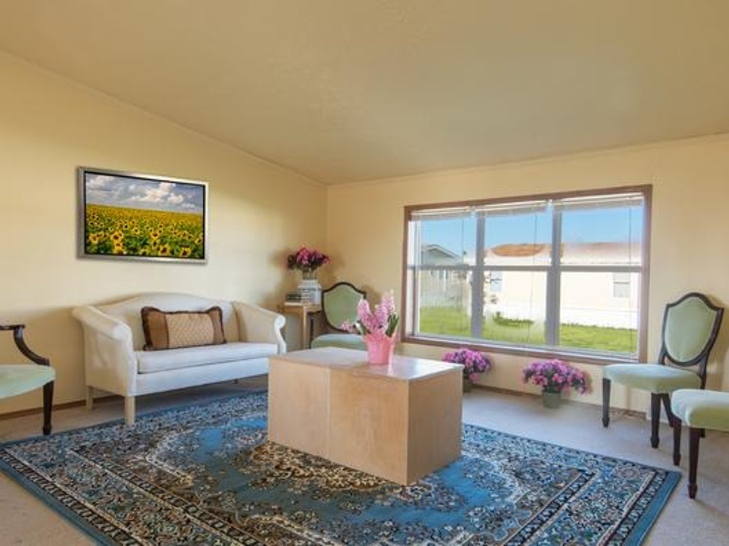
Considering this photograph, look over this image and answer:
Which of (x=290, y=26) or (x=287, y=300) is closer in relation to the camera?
(x=290, y=26)

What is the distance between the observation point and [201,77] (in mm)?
3877

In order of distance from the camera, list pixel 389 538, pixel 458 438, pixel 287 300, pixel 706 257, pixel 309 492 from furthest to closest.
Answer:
pixel 287 300 → pixel 706 257 → pixel 458 438 → pixel 309 492 → pixel 389 538

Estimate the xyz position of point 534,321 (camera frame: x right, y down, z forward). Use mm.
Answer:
(1508, 438, 4942)

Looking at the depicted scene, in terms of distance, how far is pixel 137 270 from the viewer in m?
4.58

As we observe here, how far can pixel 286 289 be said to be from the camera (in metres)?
5.89

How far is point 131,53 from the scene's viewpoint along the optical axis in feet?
11.9

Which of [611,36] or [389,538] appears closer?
[389,538]

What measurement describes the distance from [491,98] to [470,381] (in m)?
2.50

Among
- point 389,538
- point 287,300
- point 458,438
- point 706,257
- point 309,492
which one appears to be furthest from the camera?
point 287,300

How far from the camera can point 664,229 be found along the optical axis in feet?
13.7

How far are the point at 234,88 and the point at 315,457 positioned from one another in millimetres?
2686

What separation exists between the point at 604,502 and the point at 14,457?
3.10 metres

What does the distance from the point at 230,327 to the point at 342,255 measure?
5.55ft

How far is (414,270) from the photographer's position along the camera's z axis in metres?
5.69

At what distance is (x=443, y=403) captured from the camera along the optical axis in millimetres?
2971

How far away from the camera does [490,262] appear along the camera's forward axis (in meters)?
5.22

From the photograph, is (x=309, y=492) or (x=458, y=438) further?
(x=458, y=438)

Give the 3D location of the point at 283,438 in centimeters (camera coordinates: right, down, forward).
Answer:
(-49, 101, 329)

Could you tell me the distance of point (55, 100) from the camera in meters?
4.01

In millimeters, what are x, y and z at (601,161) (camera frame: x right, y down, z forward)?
(1889, -888, 4448)

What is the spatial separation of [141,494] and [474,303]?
11.7ft

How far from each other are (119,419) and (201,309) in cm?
124
